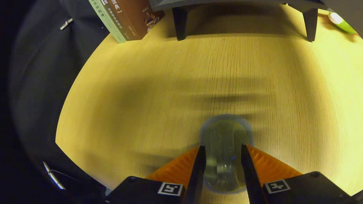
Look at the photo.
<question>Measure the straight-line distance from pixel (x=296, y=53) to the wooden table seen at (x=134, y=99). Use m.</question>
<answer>That's roughly 0.35 m.</answer>
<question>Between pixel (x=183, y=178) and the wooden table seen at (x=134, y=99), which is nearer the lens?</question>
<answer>The nearer one is pixel (x=183, y=178).</answer>
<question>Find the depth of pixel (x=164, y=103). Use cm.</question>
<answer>I'd estimate 25 cm.</answer>
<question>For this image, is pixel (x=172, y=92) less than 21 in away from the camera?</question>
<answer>yes</answer>
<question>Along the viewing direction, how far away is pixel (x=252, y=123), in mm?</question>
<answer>Somewhere near 189 mm.</answer>
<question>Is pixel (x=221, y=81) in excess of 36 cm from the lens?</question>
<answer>no</answer>
